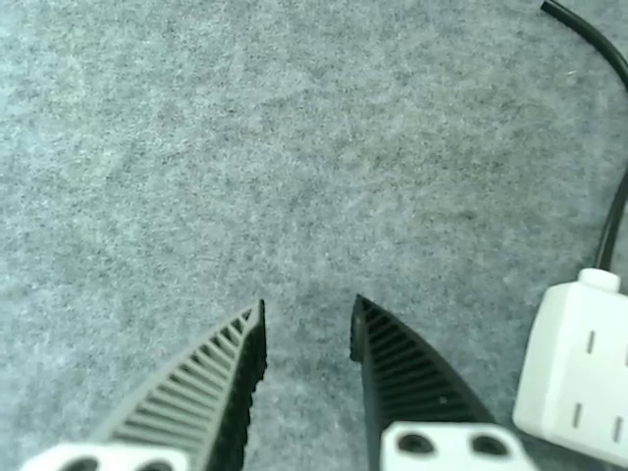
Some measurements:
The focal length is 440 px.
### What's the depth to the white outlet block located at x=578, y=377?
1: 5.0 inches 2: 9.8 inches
1

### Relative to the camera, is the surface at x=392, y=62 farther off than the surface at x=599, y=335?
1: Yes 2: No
1

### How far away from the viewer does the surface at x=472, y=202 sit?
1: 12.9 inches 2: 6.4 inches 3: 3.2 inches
2

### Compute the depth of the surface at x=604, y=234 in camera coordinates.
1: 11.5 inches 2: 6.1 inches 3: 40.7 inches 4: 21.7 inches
2

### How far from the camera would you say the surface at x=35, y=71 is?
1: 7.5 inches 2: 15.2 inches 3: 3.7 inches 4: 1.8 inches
1

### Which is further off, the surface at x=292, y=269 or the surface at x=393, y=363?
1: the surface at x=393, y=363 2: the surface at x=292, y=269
2

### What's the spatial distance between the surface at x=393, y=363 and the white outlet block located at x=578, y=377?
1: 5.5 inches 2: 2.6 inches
2

